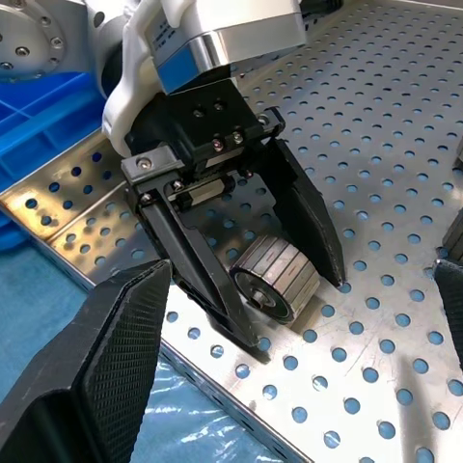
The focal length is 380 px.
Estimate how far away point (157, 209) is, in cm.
15.1
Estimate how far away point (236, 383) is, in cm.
15.6
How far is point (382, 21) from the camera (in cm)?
35.2
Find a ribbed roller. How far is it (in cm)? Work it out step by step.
Pixel: (274, 274)
Edges: (245, 252), (306, 302)
Span in pixels = sqrt((306 - 245)^2 + (302 - 252)^2) = 79 px
Real span: about 3.3 cm
Depth = focal length * real span / span in pixels = 380 * 3.3 / 79 = 15.9 cm
